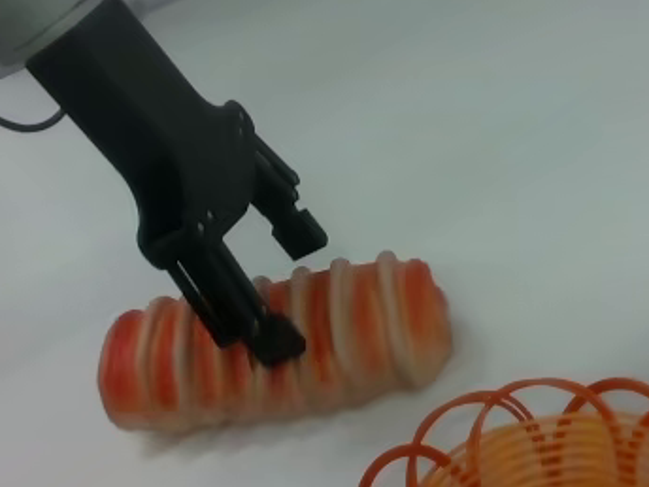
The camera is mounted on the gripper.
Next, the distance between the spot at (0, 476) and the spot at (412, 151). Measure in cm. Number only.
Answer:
27
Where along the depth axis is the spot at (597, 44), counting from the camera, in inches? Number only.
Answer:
26
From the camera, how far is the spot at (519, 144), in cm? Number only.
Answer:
60
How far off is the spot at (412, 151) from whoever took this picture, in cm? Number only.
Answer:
63
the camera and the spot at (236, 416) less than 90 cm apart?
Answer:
Yes
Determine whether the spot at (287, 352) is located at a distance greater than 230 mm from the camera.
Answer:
Yes
